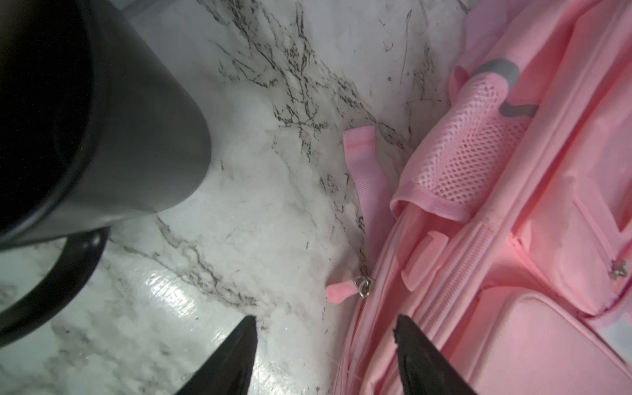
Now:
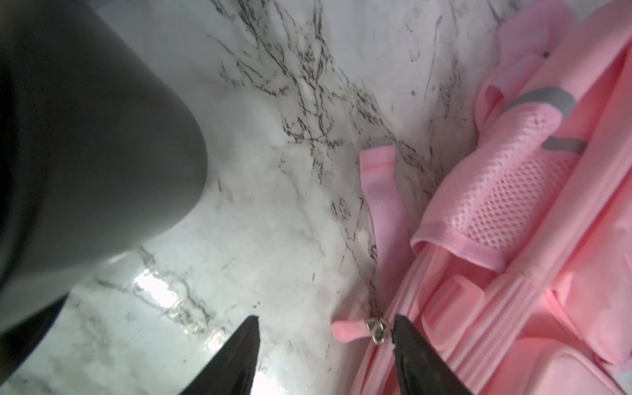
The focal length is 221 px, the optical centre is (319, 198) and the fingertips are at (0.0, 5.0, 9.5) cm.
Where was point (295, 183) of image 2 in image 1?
[287, 162]
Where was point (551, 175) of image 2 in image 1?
[509, 138]
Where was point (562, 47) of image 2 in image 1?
[512, 25]
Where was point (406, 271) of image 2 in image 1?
[388, 234]
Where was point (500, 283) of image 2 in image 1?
[464, 230]
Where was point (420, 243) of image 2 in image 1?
[398, 205]
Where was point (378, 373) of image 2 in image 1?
[365, 322]
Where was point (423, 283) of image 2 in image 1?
[400, 239]
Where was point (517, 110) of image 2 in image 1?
[471, 81]
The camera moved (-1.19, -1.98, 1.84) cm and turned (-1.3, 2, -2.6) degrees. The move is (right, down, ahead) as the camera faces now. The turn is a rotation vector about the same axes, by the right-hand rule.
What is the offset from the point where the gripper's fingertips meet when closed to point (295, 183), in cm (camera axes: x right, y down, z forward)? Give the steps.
Match in image 1: (287, 162)
Lens distortion: small
Without the rotation = (287, 162) rotated by (1.3, -2, 2.6) degrees = (281, 155)
Disparity in y = 155 − 183 = -28 px
Pixels from centre = 155 − 198 = -43 px
Depth = (focal length × move down − pixels from centre × move ahead) ÷ disparity = (221 × (-1.98) − (-43) × 1.84) ÷ (-28) = (-437.58 − (-79.12)) ÷ (-28) = -358.46 ÷ (-28) = 12.8 cm
Right of the camera = (x − centre x) × depth ÷ focal length = (295 − 319) × 12.8 ÷ 221 = -1.4 cm
Down from the camera = (y − centre y) × depth ÷ focal length = (183 − 198) × 12.8 ÷ 221 = -0.9 cm
Offset = (right, down, depth) − fingertips = (-1.4, -0.9, 12.8) − (0.0, 5.0, 9.5) = (-1.4, -5.9, 3.3) cm
Between the fingers? no
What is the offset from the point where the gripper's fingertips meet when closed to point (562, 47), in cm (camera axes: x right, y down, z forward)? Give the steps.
Match in image 1: (512, 25)
Lens distortion: small
Without the rotation = (512, 25) rotated by (1.3, -2, 2.6) degrees = (510, 31)
Disparity in x = 510 − 562 = -52 px
Pixels from centre = 510 − 319 = 191 px
Depth = (focal length × move right − pixels from centre × move ahead) ÷ disparity = (221 × (-1.19) − 191 × 1.84) ÷ (-52) = (-262.99 − 351.44) ÷ (-52) = -614.43 ÷ (-52) = 11.8 cm
Right of the camera ≈ 13.0 cm
Down from the camera ≈ -7.6 cm
Offset = (right, down, depth) − fingertips = (13.0, -7.6, 11.8) − (0.0, 5.0, 9.5) = (13.0, -12.6, 2.3) cm
Between the fingers? no
